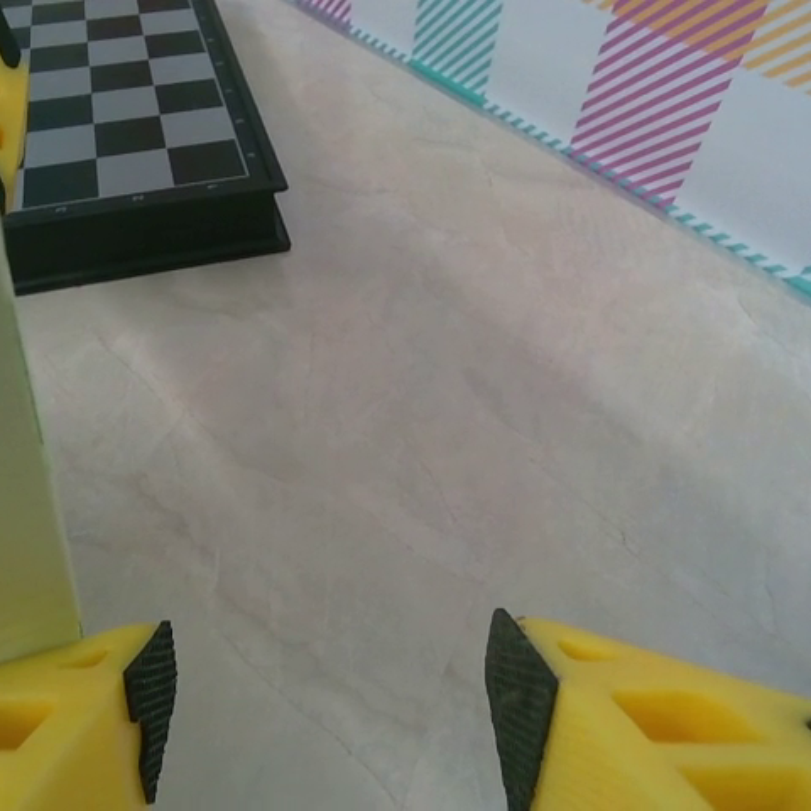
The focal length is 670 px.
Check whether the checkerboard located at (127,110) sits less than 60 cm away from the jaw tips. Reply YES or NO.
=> YES
